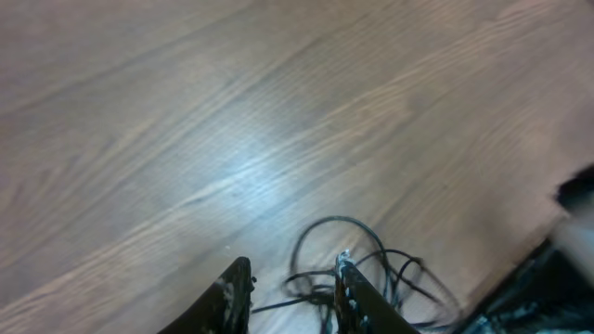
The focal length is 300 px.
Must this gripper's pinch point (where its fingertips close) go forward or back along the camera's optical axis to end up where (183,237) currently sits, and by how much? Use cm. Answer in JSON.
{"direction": "forward", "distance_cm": 29.5}

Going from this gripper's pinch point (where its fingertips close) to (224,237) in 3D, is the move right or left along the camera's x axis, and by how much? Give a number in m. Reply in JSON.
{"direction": "left", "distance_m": 0.097}

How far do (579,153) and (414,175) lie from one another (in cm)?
35.5

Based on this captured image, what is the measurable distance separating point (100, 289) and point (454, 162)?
539mm

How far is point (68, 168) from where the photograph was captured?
14.91 inches

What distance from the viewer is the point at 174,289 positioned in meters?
0.376

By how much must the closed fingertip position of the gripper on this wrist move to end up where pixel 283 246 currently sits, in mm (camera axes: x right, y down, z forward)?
(-19, 75, 319)

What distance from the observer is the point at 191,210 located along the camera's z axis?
1.310 feet

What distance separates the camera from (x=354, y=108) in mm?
481

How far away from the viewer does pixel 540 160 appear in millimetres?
538

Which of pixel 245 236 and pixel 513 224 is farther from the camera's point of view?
pixel 513 224

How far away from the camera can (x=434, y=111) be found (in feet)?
1.676

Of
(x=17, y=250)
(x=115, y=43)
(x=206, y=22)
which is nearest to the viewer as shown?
(x=17, y=250)

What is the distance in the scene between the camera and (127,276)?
1.209 feet

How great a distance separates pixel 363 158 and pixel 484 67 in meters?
0.311

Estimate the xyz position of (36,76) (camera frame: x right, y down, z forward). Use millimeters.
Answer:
(-344, -120, 393)

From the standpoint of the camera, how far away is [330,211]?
0.438 metres

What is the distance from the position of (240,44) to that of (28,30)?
28.2 cm

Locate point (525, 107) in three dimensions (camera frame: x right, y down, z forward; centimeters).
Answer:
(42.4, -11.2, 55.6)

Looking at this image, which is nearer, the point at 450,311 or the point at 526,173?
the point at 450,311

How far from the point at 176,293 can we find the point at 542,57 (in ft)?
2.521

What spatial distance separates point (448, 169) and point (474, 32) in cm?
28.2

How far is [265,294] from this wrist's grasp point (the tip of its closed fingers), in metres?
0.333

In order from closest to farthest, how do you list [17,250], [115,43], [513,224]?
[17,250]
[115,43]
[513,224]

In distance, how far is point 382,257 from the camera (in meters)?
0.441

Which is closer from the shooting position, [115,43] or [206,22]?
[115,43]

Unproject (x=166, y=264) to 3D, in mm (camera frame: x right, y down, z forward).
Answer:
(-166, 123, 380)
